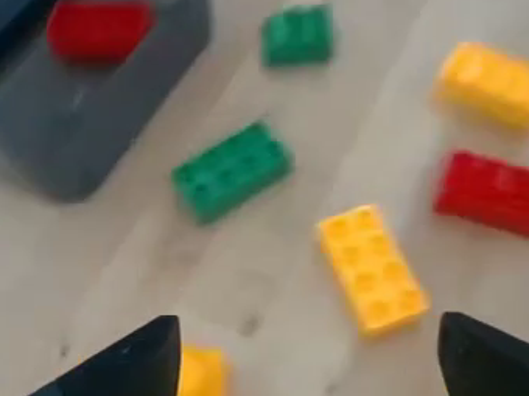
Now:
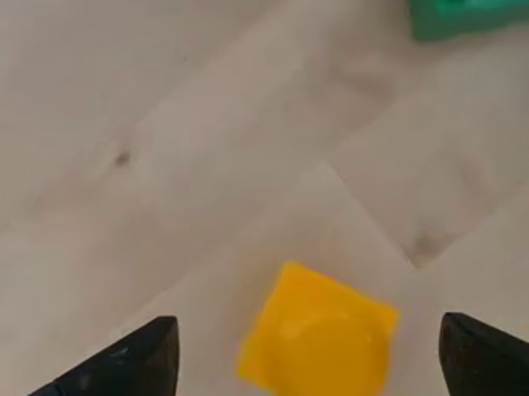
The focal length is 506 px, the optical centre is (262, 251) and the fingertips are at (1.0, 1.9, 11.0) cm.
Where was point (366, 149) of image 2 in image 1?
[196, 290]
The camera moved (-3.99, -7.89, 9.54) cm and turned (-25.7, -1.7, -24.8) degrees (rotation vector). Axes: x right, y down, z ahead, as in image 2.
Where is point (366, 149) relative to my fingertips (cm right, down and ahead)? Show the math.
Same point in image 1: (196, 290)
Lens distortion: small
Corrected for the turn = (196, 290) rotated by (25.7, 1.7, 24.8) degrees = (247, 30)
Parallax in x = 247 - 366 = -119 px
Pixels from centre = 247 - 262 = -15 px
Depth = (focal length · move right - pixels from centre · move ahead) / parallax = (506 · (-3.99) - (-15) · 9.54) / (-119) = (-2018.94 - (-143.1)) / (-119) = -1875.84 / (-119) = 15.8 cm
Right of the camera = (x - centre x) · depth / focal length = (366 - 262) · 15.8 / 506 = 3.2 cm
Down from the camera = (y - centre y) · depth / focal length = (149 - 251) · 15.8 / 506 = -3.2 cm
From the fingertips = (right, down, depth) - fingertips = (3.2, -3.2, 15.8) - (1.0, 1.9, 11.0) = (2.2, -5.1, 4.8) cm
Between the fingers? no
